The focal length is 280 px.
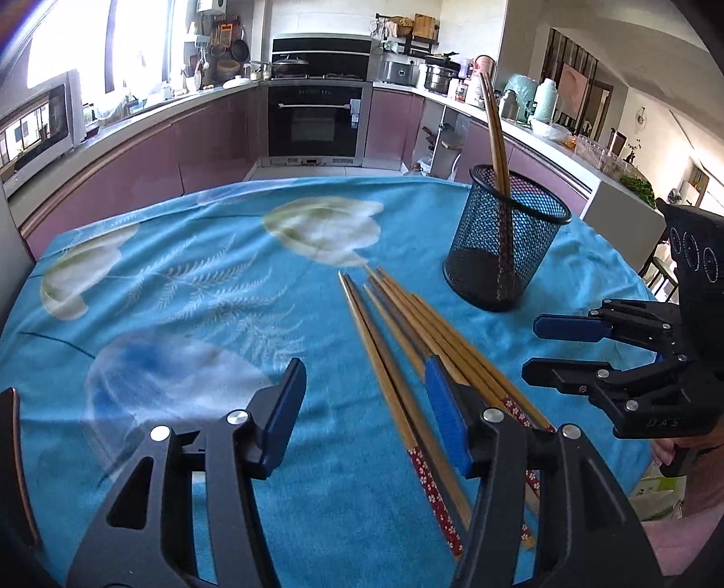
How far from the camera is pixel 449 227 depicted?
30.3 cm

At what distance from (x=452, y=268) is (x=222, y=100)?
1572 mm

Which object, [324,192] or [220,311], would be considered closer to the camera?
[220,311]

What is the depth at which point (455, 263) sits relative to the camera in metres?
0.226

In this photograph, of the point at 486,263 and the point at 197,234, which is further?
the point at 197,234

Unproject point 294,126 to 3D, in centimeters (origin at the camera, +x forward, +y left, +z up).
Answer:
(193.7, 57.6, 135.0)

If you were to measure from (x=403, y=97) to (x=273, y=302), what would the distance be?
2.305 m

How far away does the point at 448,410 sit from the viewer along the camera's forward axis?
3.33 inches

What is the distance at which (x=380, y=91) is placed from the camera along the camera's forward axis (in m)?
1.779

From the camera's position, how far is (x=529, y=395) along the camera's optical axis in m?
0.162

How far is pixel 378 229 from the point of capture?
282 millimetres

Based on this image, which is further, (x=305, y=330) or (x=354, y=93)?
(x=354, y=93)

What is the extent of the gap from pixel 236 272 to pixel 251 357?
83mm

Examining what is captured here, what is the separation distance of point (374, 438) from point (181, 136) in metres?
1.176

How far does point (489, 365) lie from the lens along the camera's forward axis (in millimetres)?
176

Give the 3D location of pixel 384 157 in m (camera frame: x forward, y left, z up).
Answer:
(2.236, -0.169, 1.177)

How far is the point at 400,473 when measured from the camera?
12.5cm

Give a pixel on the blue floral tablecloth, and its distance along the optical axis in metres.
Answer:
[181,281], 0.198 metres
